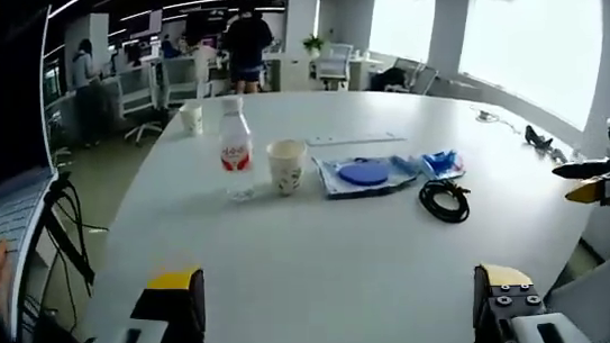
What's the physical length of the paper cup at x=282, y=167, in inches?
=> About 4.0 in.
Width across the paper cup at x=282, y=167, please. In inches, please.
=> About 2.2 in.
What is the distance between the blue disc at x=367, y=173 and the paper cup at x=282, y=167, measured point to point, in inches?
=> About 7.2 in.
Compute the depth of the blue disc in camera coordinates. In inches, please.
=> About 19.0 in.
